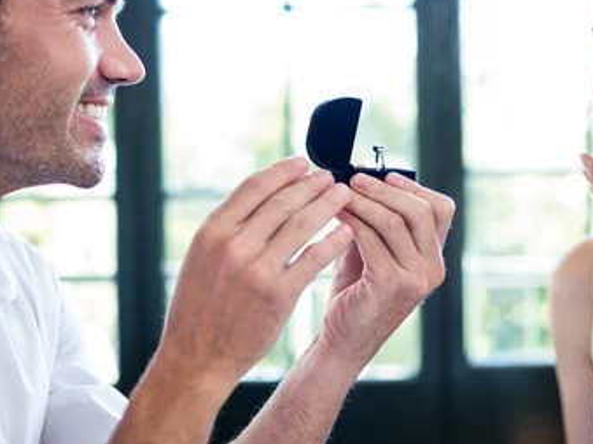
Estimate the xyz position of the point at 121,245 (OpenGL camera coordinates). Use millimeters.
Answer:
(-638, -85, -3172)

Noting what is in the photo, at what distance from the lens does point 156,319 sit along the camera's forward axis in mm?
3185

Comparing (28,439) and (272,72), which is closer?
(28,439)

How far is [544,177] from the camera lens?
3.14 metres

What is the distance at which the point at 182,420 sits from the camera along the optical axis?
1.02 m

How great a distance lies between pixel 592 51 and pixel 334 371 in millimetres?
2157

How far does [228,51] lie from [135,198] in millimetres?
638

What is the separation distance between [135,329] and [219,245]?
221 cm

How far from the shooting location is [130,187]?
315 centimetres

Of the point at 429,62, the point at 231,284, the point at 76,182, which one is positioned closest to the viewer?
the point at 231,284

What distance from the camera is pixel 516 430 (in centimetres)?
310

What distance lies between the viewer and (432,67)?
305cm

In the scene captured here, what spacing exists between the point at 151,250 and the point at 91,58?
6.38ft

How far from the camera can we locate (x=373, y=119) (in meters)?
3.12

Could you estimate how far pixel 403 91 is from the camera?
10.2ft

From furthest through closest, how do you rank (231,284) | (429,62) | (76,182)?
(429,62)
(76,182)
(231,284)

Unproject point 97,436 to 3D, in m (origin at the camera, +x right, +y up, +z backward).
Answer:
(-0.31, -0.33, -1.37)

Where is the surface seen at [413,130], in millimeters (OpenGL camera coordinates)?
(425, 333, -3093)

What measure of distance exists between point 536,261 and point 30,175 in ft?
7.55

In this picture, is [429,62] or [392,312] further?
[429,62]

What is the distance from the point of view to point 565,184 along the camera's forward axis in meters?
3.14

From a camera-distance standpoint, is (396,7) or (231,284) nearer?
(231,284)

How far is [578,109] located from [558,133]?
112 mm
